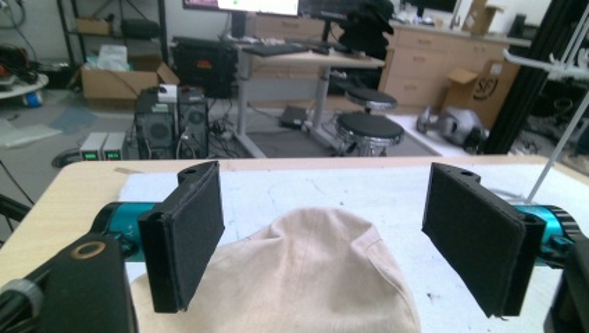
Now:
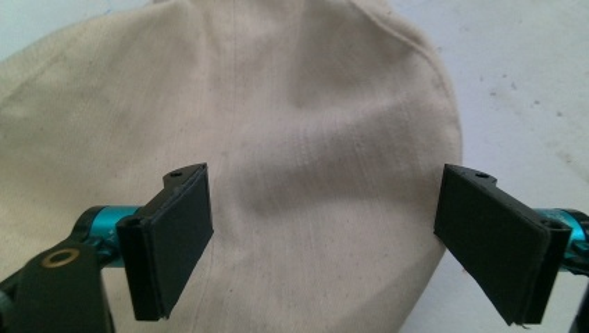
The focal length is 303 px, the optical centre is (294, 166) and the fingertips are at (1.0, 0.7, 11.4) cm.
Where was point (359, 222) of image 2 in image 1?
out of view
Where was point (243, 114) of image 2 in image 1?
[298, 307]
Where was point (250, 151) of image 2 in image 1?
[300, 331]
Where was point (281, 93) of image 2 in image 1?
[324, 299]
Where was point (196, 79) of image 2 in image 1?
[275, 277]
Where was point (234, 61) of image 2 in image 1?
[300, 272]
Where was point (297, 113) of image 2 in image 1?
[332, 314]
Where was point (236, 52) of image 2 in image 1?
[303, 267]
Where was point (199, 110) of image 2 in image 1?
[272, 297]
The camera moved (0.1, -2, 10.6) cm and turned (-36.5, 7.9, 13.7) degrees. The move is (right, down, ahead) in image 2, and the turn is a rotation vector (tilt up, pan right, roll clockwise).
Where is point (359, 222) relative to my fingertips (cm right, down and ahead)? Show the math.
Match in image 1: out of view, so can't triangulate
Depth ≈ 10.9 cm
Right of the camera = (x - centre x) * depth / focal length = (359 - 294) * 10.9 / 303 = 2.3 cm
Down from the camera = (y - centre y) * depth / focal length = (222 - 166) * 10.9 / 303 = 2.0 cm
From the fingertips = (right, down, depth) - fingertips = (2.3, 2.0, 10.9) - (1.0, 0.7, 11.4) = (1.3, 1.3, -0.5) cm
Between the fingers? maybe
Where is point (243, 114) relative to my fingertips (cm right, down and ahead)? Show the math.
Match in image 1: (298, 307)
Lens distortion: small
Without the rotation = (298, 307) rotated by (36.5, -7.9, -13.7) degrees = (265, 106)
Disparity in x = 265 - 243 = 22 px
Pixels from centre = 265 - 294 = -29 px
Depth = (focal length * move right - pixels from centre * move ahead) / disparity = (303 * 0.1 - (-29) * 10.6) / 22 = (30.3 - (-307.4)) / 22 = 337.7 / 22 = 15.3 cm
Right of the camera = (x - centre x) * depth / focal length = (243 - 294) * 15.3 / 303 = -2.6 cm
Down from the camera = (y - centre y) * depth / focal length = (114 - 166) * 15.3 / 303 = -2.6 cm
From the fingertips = (right, down, depth) - fingertips = (-2.6, -2.6, 15.3) - (1.0, 0.7, 11.4) = (-3.6, -3.3, 3.9) cm
Between the fingers? no
